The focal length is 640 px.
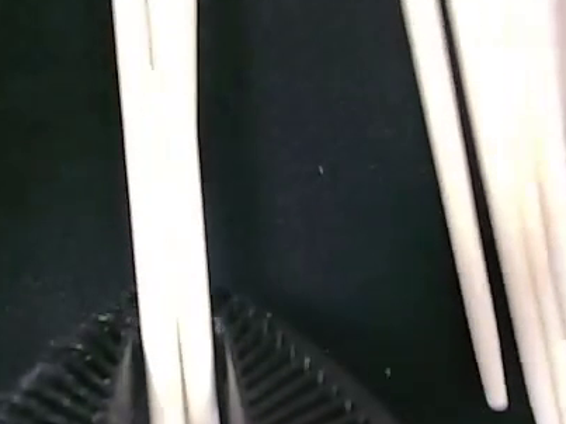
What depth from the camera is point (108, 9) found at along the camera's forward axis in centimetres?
12.1

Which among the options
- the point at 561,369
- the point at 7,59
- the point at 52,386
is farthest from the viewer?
the point at 561,369

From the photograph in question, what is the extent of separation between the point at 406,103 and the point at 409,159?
1.2cm

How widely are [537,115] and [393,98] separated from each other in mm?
28

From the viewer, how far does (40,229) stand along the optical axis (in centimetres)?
12.9

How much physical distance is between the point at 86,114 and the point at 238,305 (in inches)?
1.92

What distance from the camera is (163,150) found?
0.123 m

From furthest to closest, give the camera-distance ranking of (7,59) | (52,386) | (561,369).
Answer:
(561,369) > (7,59) > (52,386)

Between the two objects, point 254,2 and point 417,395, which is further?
point 417,395

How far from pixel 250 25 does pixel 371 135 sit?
0.034 metres

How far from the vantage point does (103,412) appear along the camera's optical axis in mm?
93

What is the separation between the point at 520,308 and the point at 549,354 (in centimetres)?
1.5

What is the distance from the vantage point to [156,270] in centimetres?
12.4

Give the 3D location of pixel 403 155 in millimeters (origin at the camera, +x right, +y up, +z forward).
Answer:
(25, 12, 138)

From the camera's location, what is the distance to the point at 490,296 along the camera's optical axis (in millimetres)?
148

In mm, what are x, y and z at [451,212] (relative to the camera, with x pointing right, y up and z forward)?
(36, 0, 142)

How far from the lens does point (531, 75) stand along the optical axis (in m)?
0.130

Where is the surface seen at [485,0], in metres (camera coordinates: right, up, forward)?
(0.038, 0.040, 0.124)

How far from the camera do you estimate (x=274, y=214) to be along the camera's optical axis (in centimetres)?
13.7

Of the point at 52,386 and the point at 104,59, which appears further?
the point at 104,59

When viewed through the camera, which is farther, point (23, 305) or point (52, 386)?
point (23, 305)

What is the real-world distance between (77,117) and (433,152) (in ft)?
0.243

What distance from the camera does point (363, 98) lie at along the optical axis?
133mm
